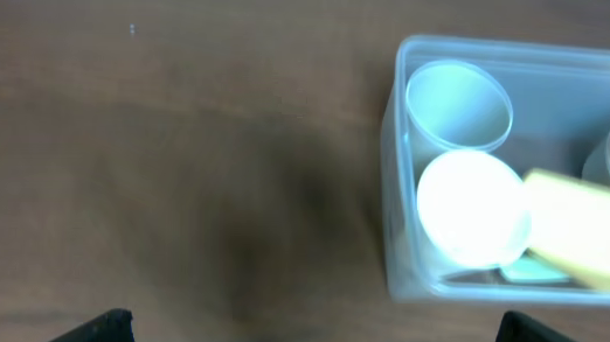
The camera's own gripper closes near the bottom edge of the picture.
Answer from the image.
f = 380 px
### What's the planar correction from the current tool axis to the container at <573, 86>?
Right by 0.226 meters and up by 0.014 meters

